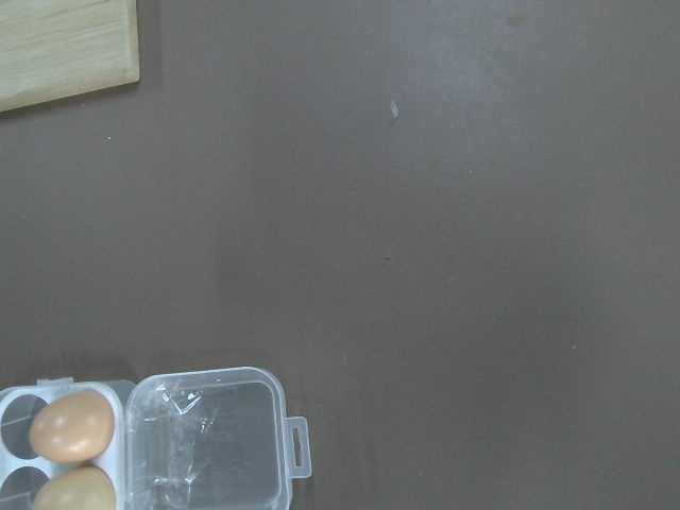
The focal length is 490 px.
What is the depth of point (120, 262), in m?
0.370
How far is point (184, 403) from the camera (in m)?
0.336
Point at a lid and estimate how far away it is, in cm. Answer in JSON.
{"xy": [214, 441], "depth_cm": 33.4}
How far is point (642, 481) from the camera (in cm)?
29.0
